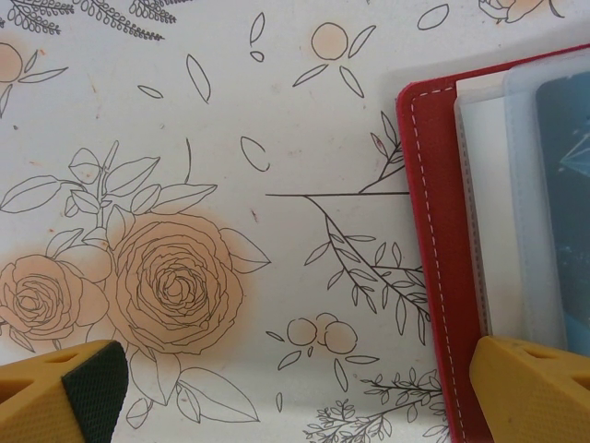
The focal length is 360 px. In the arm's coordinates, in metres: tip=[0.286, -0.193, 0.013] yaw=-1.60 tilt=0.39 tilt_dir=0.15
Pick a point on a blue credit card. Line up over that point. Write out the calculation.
Blue credit card: pixel (564, 97)
Where the gripper would land: (300, 346)
Gap right in the picture ≈ 0.061 m
Gap up in the picture ≈ 0.062 m
Picture right, in the arm's axes = (cos(yaw), sin(yaw)) = (cos(-1.60), sin(-1.60)) = (-0.029, -1.000)
Picture up, in the arm's axes = (-sin(yaw), cos(yaw)) = (1.000, -0.029)
Move = gap right × picture right + gap up × picture up = 0.061 × (-0.029, -1.000) + 0.062 × (1.000, -0.029) = (0.060, -0.063) m
Target = tip + move = (0.286, -0.193) + (0.060, -0.063) = (0.346, -0.256) m
Distance to move = √(0.060² + (-0.063)²) = 0.087 m
Lined up before the move (within 0.02 m)? 0.087 ≥ 0.02, so no
